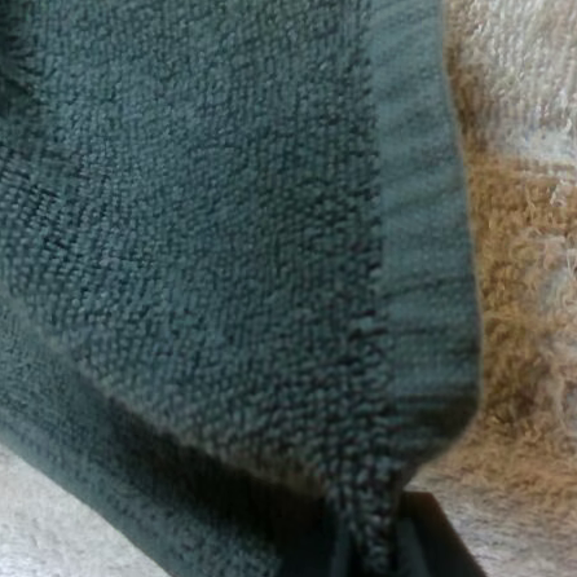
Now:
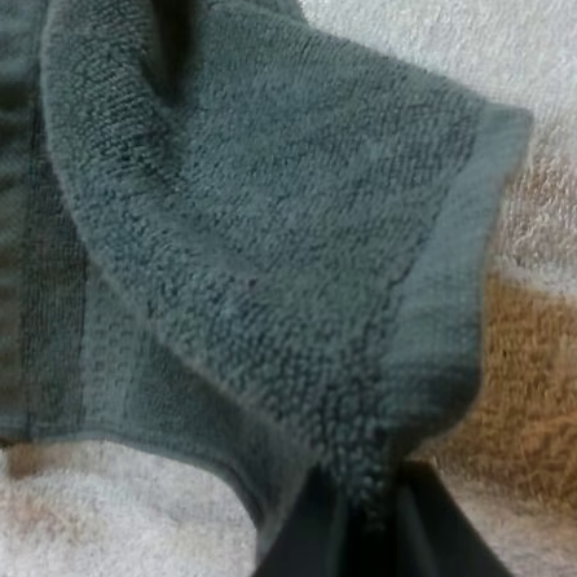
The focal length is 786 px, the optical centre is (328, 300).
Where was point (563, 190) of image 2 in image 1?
[497, 14]
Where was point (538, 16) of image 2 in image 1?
out of view
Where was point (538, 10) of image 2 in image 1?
out of view
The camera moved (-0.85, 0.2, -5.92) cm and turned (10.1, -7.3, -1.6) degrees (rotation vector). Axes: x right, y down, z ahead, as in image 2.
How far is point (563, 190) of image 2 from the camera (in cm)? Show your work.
Same point in image 1: (497, 14)
Lens distortion: small
With the camera's turn undone = (497, 14) rotated by (-10.1, 7.3, 1.6) degrees = (601, 162)
Parallax in x = 601 - 563 = 38 px
Pixels from centre = 601 - 328 = 273 px
Depth = (focal length · move right - pixels from centre · move ahead) / parallax = (786 · (-0.85) - 273 · (-5.92)) / 38 = (-668.1 - (-1616.16)) / 38 = 948.06 / 38 = 24.9 cm
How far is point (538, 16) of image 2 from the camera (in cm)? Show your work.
Same point in image 1: out of view, so can't triangulate
Depth ≈ 24.9 cm
